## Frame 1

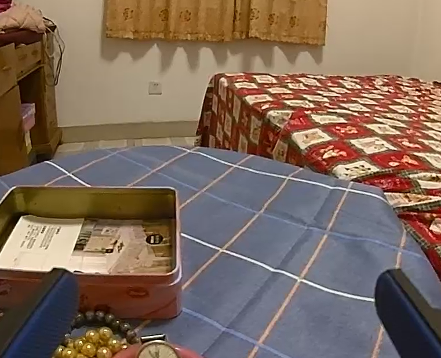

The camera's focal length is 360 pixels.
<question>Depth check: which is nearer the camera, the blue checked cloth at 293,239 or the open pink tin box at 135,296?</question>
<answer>open pink tin box</answer>
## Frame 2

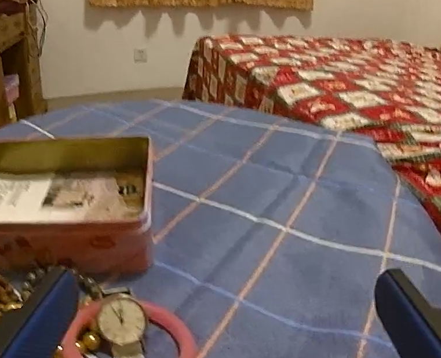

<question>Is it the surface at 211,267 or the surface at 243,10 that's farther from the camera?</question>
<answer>surface at 243,10</answer>
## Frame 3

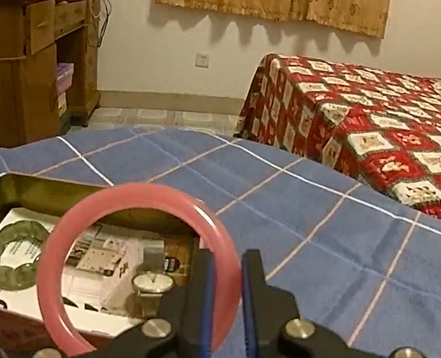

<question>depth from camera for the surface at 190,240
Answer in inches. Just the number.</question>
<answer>12.5</answer>
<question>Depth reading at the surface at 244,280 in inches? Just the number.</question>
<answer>4.1</answer>
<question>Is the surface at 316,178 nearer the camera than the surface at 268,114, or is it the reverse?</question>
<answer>surface at 316,178</answer>
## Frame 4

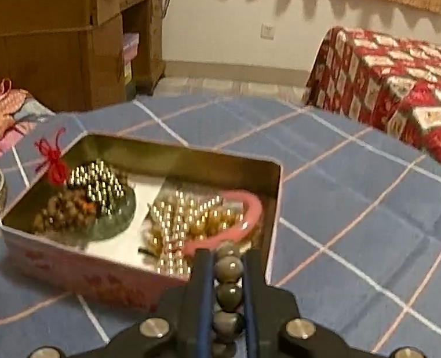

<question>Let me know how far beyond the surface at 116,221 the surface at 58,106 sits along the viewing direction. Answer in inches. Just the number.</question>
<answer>35.9</answer>
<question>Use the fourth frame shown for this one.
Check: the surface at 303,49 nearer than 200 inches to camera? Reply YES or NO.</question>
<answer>YES</answer>
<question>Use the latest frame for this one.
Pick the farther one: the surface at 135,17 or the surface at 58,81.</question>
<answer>surface at 135,17</answer>
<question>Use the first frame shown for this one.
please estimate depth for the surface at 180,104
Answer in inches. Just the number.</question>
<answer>94.3</answer>
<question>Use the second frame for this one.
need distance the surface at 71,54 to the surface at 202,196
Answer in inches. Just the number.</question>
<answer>83.4</answer>
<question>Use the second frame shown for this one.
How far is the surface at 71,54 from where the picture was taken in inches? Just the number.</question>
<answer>81.1</answer>
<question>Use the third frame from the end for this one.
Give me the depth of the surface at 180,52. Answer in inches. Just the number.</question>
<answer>89.4</answer>
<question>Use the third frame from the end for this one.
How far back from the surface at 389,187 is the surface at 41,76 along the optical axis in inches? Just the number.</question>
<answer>67.1</answer>
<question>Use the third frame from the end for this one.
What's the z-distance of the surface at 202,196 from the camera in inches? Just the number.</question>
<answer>13.7</answer>
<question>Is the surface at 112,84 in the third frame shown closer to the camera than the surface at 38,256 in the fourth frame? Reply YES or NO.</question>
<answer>NO</answer>
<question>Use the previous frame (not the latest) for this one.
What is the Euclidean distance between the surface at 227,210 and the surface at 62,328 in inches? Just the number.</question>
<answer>10.5</answer>
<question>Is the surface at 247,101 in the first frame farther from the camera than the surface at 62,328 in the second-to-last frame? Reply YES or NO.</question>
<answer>YES</answer>
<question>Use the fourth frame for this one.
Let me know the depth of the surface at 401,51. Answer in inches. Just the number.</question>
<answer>39.3</answer>
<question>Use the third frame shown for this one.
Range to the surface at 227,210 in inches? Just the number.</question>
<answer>14.6</answer>
